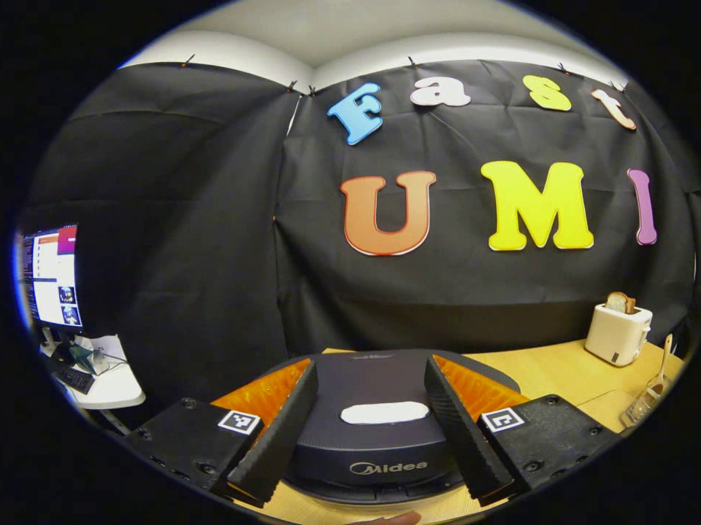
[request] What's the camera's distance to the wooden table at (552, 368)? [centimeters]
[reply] The distance from the camera to the wooden table at (552, 368) is 34.3 cm.
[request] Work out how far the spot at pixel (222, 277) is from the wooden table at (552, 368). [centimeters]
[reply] A straight line from the spot at pixel (222, 277) to the wooden table at (552, 368) would be 98.8 cm long.
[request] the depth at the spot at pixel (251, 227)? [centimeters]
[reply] The camera sees the spot at pixel (251, 227) at a depth of 74.4 cm.
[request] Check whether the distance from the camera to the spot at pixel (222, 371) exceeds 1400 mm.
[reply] Nope.
